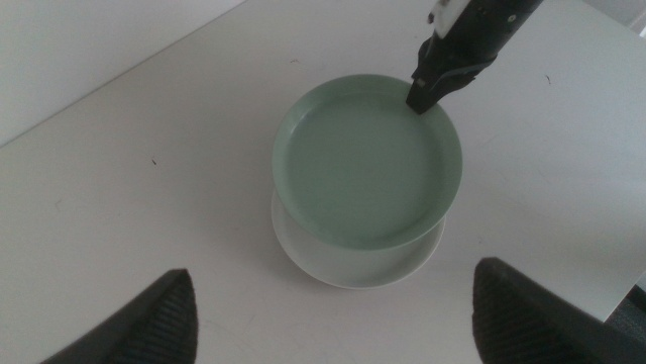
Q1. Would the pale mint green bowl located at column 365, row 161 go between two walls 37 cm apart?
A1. Yes

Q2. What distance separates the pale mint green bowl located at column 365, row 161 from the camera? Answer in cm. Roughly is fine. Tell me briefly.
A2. 46 cm or so.

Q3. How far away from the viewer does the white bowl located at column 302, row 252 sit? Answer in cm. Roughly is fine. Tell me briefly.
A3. Looks like 49 cm.

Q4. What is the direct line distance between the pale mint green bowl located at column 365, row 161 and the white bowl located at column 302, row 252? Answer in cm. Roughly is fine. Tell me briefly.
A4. ~12 cm

